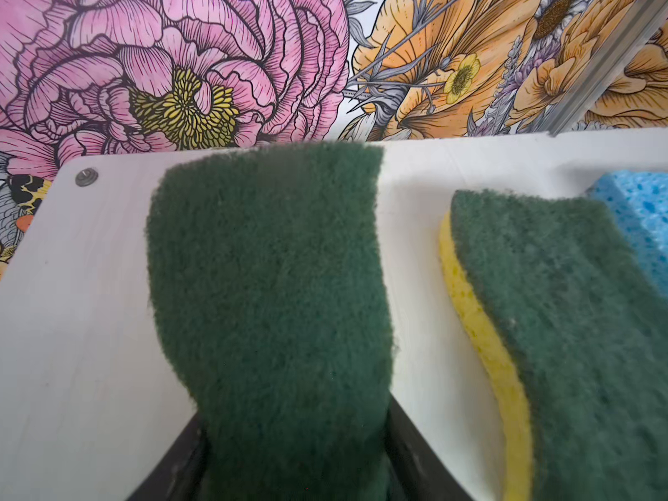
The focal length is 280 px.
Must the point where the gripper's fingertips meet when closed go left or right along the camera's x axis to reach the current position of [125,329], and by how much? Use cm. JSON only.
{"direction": "left", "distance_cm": 7.6}

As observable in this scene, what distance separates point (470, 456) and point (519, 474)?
1.4cm

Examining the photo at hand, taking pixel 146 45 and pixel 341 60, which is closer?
pixel 146 45

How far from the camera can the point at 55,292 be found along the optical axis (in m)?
0.115

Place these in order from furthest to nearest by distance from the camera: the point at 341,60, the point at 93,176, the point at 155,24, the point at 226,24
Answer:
the point at 341,60 → the point at 226,24 → the point at 155,24 → the point at 93,176

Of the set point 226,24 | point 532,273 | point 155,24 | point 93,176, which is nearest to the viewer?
point 532,273

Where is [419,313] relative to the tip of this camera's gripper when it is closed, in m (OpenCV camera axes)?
(0.048, -0.023, 0.032)

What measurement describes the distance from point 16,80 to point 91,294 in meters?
0.197

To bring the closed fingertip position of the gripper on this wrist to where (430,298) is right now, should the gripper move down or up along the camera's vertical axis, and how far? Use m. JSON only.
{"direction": "up", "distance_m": 0.029}

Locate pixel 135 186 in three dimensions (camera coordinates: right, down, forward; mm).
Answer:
(-114, -34, 148)

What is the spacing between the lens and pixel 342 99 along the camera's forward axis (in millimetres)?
342

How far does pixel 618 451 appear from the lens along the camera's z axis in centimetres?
8.8

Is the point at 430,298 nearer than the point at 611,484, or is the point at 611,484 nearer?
the point at 611,484

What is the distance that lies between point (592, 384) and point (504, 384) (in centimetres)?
2.2

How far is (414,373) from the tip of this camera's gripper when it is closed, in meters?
0.047

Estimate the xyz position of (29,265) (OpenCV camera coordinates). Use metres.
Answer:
(-0.147, 0.007, 0.119)

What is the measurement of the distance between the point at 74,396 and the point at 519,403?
156 millimetres

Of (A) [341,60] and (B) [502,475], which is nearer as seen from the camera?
(B) [502,475]

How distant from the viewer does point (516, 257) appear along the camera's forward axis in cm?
11.6

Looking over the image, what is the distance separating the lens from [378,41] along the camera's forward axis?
311 mm

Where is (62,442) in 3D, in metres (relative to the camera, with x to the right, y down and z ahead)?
(-0.095, 0.063, 0.090)

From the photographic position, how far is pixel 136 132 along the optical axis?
247 mm

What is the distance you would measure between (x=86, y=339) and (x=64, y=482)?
4.5 cm

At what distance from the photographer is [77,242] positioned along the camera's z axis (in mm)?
128

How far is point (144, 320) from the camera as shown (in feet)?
0.372

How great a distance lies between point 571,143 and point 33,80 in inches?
14.94

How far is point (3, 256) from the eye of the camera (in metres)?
0.266
